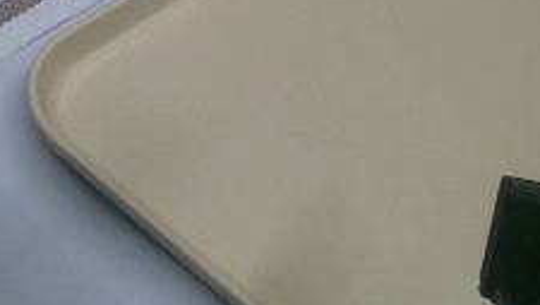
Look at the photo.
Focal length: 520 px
Where along the depth axis is the spot at pixel 49,126, counting from the camera (inches)?
Answer:
6.0 inches
I'm trying to figure out if the spot at pixel 154,272 or the spot at pixel 238,85 is closer to the camera. Which?
Answer:
the spot at pixel 154,272
Given the spot at pixel 382,231 and the spot at pixel 474,111, return the one closer to the camera.
Answer:
the spot at pixel 382,231
depth of the spot at pixel 70,135
Use inches.
Answer:
6.5 inches
4 inches — is the spot at pixel 351,246 closer than that to the camera? Return a boolean.
Answer:
false
